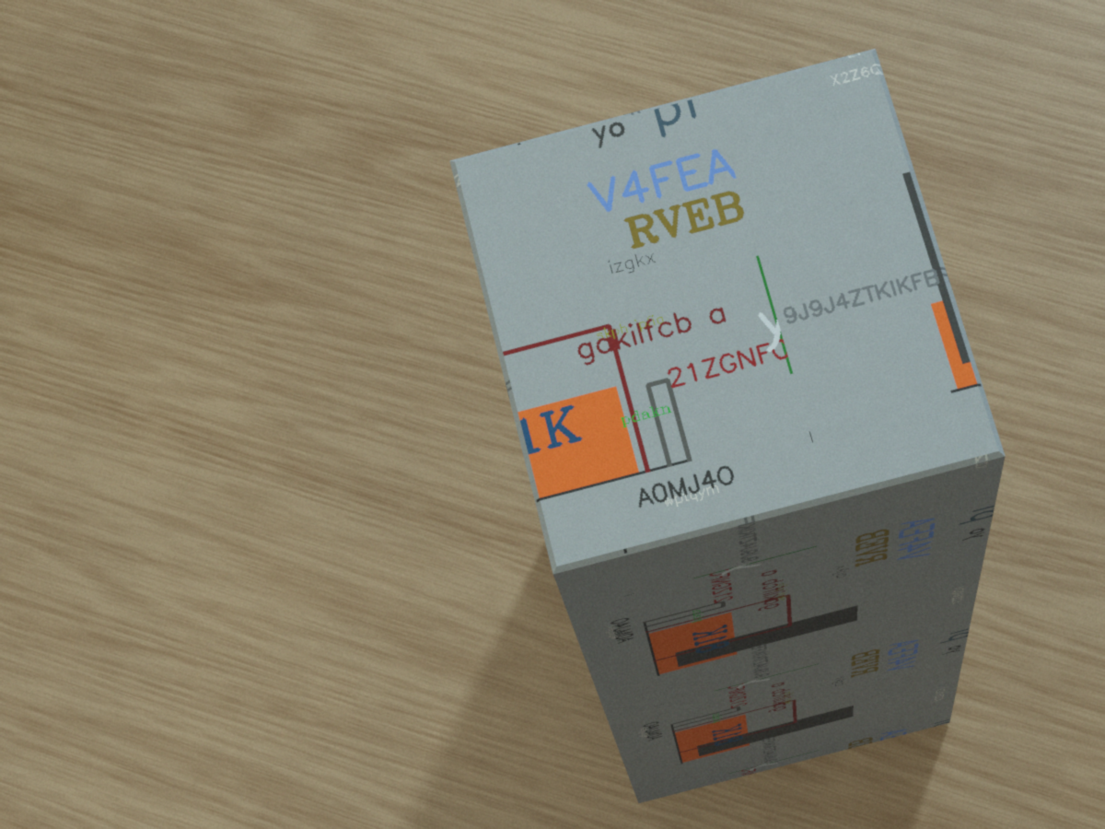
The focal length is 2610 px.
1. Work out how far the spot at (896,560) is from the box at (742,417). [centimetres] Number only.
5.0
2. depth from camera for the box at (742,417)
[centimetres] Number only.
38.9
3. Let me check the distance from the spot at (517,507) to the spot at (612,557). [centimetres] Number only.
20.0
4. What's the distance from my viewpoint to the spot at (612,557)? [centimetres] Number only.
38.5
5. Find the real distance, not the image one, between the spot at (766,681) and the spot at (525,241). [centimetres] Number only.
11.8
